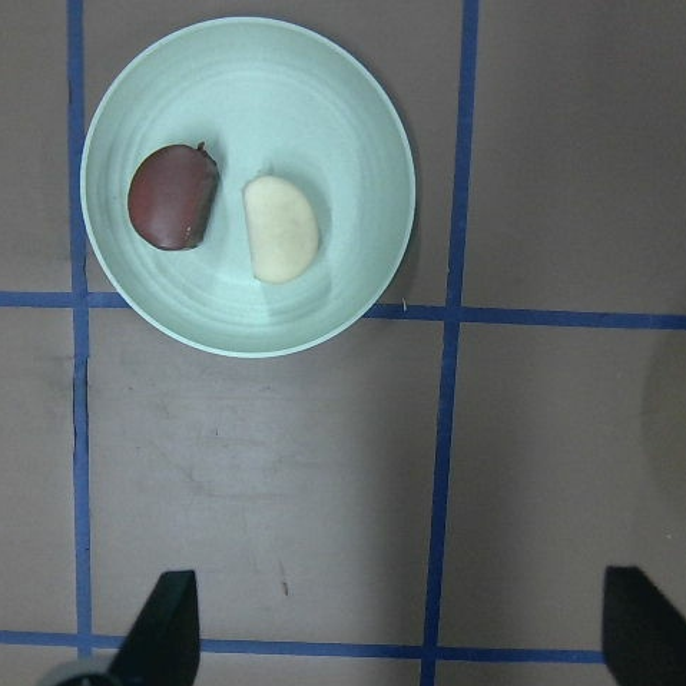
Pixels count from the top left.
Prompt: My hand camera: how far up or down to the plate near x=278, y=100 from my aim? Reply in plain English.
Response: A correction of 182 millimetres up.

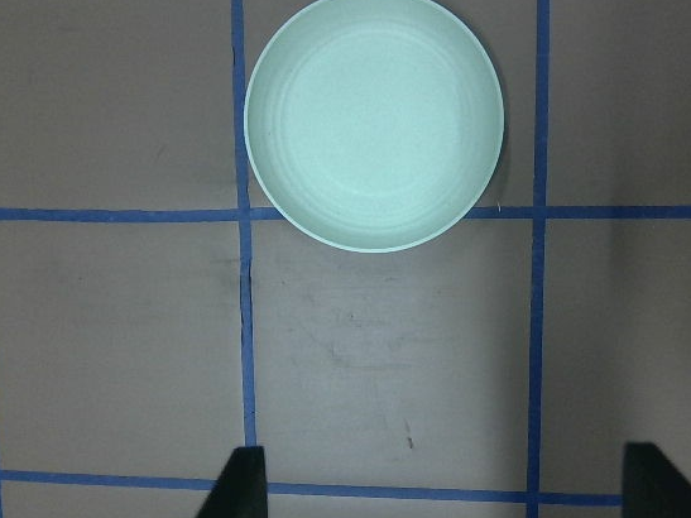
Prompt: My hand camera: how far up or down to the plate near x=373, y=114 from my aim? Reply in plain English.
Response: A correction of 131 millimetres up.

